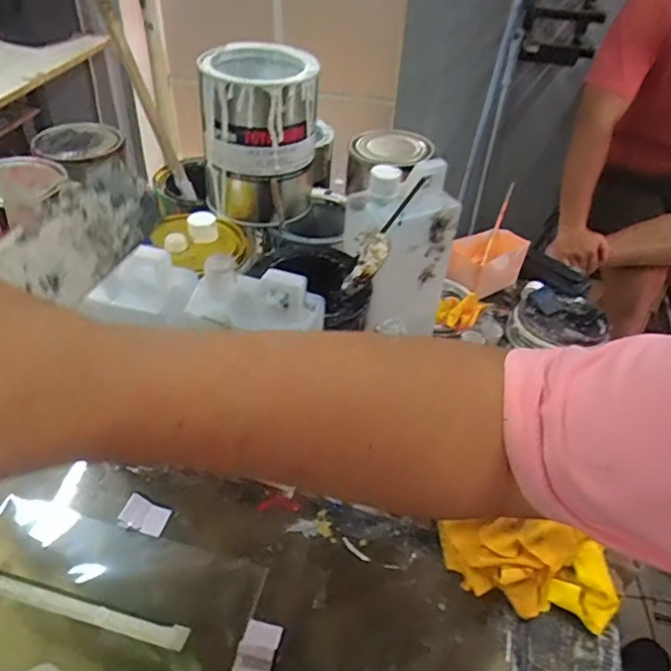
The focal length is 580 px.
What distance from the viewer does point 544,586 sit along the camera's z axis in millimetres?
468

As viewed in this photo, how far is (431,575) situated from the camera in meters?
0.48

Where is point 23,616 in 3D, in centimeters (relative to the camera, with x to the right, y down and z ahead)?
(-23.7, 21.3, 43.6)

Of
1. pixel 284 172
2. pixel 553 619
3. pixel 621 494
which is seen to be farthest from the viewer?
pixel 284 172

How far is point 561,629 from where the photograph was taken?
1.501 ft

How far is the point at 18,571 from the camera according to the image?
18.24 inches

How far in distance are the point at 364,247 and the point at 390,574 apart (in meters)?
0.27

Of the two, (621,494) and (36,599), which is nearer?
(621,494)

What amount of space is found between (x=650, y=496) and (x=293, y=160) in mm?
412

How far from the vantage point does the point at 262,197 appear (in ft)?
1.87

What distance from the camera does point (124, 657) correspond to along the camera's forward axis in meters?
0.42

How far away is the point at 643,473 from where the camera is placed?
9.54 inches

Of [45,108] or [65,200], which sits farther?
[45,108]

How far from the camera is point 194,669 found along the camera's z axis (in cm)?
41.9

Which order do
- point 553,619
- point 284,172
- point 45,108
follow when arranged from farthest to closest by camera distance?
point 45,108
point 284,172
point 553,619

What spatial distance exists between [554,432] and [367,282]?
0.25m

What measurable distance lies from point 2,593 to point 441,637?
13.54 inches

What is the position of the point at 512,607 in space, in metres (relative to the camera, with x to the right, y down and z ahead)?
(0.144, 0.221, 0.466)

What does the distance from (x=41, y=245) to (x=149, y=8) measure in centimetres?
195.9

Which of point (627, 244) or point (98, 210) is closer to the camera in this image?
point (98, 210)

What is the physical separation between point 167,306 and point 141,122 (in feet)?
6.08

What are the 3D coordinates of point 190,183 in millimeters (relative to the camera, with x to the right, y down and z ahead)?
(-165, -173, 653)

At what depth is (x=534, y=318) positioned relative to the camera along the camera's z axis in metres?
0.68
